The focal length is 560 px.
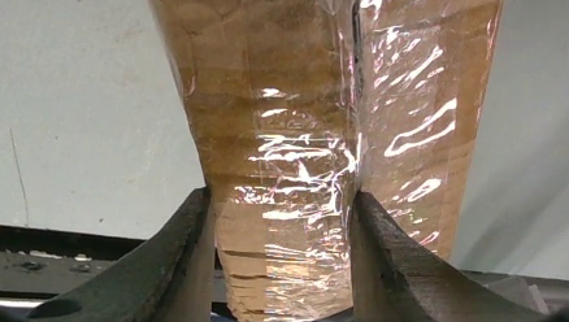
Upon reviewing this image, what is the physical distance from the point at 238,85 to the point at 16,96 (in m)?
0.207

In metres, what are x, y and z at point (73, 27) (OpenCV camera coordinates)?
(-0.104, -0.066, 0.274)

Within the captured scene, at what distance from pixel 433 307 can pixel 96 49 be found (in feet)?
0.830

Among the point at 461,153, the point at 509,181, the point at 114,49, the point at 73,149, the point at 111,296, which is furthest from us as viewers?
the point at 509,181

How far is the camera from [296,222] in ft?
0.515

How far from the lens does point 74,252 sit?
1.234 feet

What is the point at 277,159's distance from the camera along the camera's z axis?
14.1 centimetres

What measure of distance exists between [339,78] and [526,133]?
0.357 m

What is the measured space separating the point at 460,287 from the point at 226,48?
70 mm

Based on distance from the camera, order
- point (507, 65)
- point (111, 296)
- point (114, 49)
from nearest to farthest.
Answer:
point (111, 296) < point (114, 49) < point (507, 65)

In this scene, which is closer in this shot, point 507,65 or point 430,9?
point 430,9

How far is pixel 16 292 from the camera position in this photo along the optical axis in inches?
15.03

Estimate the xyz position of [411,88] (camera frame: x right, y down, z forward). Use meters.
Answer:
(0.031, -0.018, 0.134)

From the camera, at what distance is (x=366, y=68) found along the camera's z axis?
12.8 centimetres

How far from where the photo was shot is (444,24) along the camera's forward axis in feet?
0.408

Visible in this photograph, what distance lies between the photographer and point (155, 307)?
78 mm

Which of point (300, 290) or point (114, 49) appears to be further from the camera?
point (114, 49)

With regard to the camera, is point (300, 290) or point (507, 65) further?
point (507, 65)

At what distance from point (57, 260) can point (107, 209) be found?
0.168 ft

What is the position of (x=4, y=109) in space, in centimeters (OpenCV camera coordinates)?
(-14.6, -2.7, 29.3)

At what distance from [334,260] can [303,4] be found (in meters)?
0.082

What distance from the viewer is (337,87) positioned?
13.0 centimetres

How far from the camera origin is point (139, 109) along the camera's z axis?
318 mm
